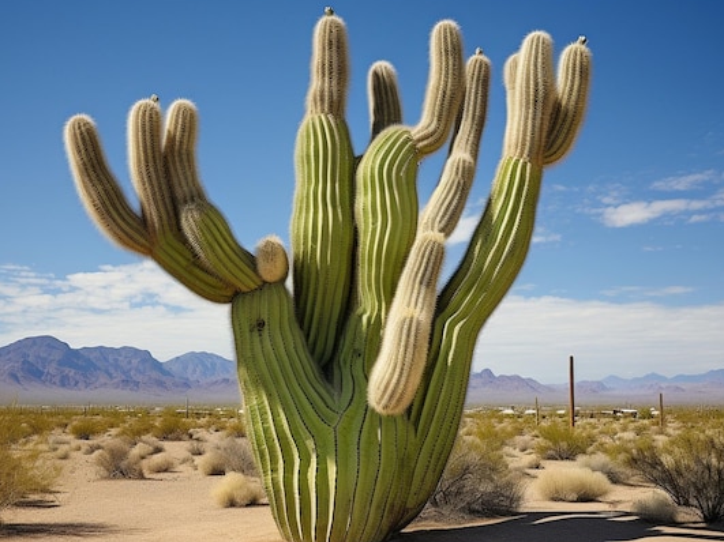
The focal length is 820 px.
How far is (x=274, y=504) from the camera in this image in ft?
29.0

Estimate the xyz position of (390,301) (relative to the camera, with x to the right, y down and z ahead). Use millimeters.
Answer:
(316, 339, 9098)

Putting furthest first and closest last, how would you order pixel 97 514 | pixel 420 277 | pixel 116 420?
pixel 116 420
pixel 97 514
pixel 420 277

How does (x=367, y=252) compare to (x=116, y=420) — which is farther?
(x=116, y=420)

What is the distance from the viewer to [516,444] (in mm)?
25563

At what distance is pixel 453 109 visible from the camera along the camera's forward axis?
992 centimetres

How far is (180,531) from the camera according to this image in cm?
1062

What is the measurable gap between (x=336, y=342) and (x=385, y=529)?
2.14 m

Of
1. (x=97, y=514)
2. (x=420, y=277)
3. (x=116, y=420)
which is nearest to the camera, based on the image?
(x=420, y=277)

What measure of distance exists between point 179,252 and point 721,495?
7.83m

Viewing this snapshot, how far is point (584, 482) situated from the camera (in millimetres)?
14071

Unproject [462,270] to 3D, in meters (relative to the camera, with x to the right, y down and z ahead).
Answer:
(1.14, -0.01, 9.35)

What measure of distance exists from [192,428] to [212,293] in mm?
27660

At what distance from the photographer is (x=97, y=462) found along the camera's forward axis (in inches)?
733

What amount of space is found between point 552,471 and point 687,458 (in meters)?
2.92

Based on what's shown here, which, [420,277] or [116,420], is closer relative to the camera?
[420,277]

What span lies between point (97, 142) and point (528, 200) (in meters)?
4.79

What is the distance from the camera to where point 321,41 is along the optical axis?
9.92 meters

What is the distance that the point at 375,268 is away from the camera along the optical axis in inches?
358

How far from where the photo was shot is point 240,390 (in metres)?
8.79

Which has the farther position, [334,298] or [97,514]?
[97,514]

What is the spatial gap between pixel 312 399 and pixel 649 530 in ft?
15.7

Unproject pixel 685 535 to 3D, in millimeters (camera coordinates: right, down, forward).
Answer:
(3857, 3166, 9878)
